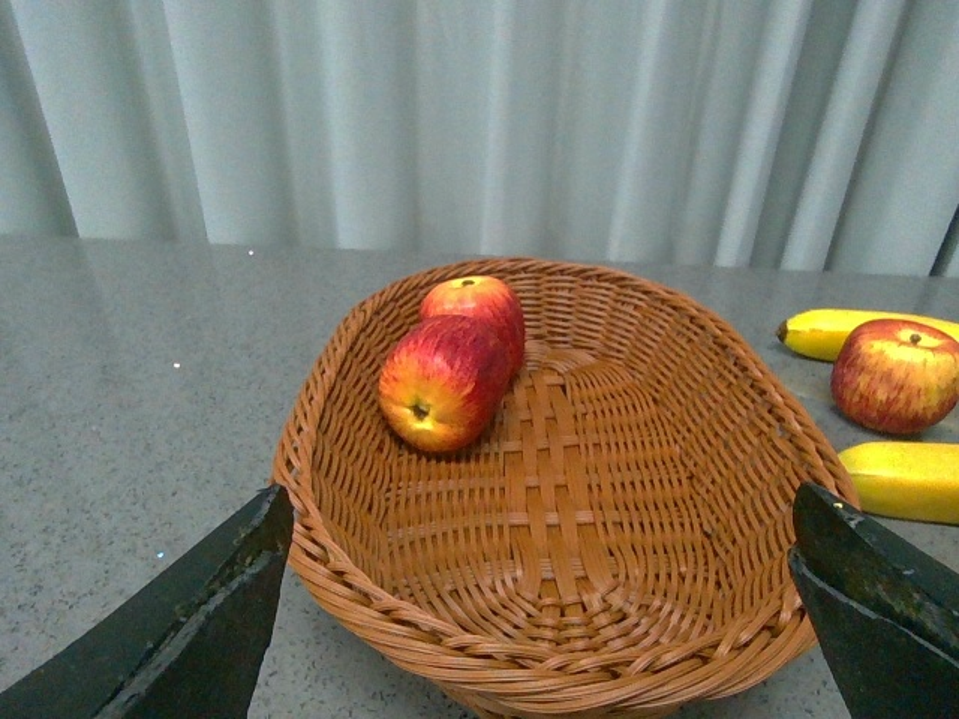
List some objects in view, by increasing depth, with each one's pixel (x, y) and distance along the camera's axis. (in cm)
1. brown wicker basket: [616, 542]; 27.7 cm
2. red apple: [445, 379]; 29.8 cm
3. yellow banana: [902, 480]; 30.2 cm
4. red apple: [890, 376]; 36.0 cm
5. red apple: [489, 298]; 36.2 cm
6. yellow banana: [814, 333]; 45.5 cm

